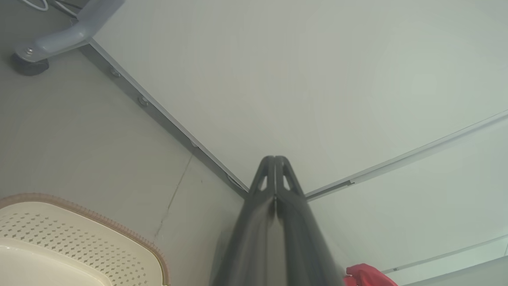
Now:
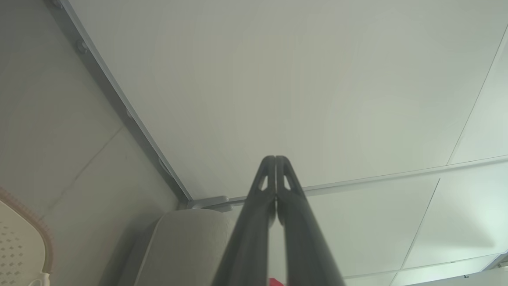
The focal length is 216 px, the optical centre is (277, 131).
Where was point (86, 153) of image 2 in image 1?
[171, 185]
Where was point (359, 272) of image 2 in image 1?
[464, 244]
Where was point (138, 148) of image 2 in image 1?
[210, 170]
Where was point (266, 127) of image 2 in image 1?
[314, 118]
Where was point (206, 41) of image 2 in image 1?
[235, 58]
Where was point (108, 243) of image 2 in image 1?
[208, 256]
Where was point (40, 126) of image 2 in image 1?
[132, 171]
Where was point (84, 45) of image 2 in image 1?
[144, 98]
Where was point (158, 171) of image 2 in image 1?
[232, 187]
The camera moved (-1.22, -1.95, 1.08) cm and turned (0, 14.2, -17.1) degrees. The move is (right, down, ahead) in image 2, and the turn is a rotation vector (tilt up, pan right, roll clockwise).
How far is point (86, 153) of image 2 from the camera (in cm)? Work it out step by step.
Same point in image 1: (171, 185)
Lens distortion: too large to triangulate
Depth by eye ≈ 54.8 cm
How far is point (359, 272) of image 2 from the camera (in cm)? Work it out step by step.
Same point in image 1: (464, 244)
Lens distortion: too large to triangulate
Depth by eye ≈ 156.5 cm
